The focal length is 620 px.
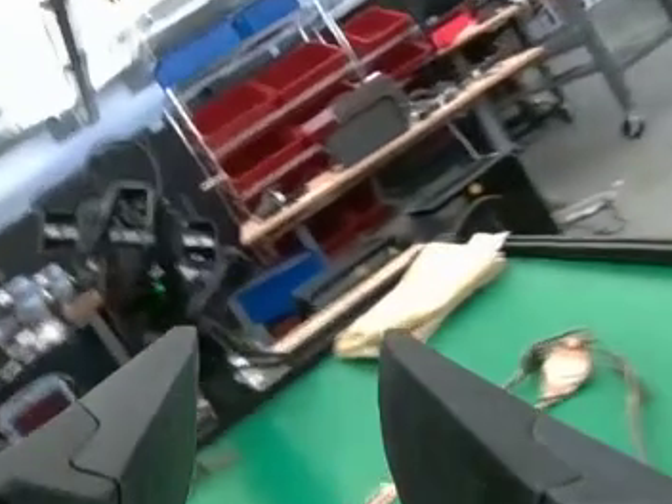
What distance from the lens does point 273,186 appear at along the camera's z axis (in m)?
3.65

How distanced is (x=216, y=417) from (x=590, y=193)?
3.10m

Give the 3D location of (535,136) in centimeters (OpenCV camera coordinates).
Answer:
(145.5, -86.8, 491.0)

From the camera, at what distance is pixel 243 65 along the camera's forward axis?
12.480 feet

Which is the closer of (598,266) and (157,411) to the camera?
(157,411)

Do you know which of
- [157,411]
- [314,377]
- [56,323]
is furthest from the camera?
[56,323]

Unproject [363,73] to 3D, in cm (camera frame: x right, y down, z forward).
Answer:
(15.3, -109.2, 383.6)

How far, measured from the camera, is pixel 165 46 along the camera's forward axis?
3.57 meters

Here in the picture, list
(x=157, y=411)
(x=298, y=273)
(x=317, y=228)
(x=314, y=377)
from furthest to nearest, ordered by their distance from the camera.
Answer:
(x=317, y=228)
(x=298, y=273)
(x=314, y=377)
(x=157, y=411)

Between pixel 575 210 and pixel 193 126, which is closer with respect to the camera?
pixel 575 210

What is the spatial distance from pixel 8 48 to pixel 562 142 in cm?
379.0

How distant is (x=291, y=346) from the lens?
2.850ft

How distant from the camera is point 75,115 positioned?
386.8 cm

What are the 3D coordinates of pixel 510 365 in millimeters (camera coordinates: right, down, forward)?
(145, 97, 560)

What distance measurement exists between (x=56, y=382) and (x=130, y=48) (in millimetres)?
2296

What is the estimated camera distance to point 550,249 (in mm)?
715

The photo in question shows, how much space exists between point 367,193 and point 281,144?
0.60 meters

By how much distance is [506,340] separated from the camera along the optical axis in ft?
1.97

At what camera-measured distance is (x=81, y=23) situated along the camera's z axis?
369.2 cm

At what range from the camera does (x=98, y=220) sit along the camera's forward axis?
569 millimetres

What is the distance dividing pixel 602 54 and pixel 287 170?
195.0 centimetres

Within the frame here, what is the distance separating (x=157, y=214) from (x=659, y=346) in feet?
1.43

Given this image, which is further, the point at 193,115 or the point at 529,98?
the point at 529,98
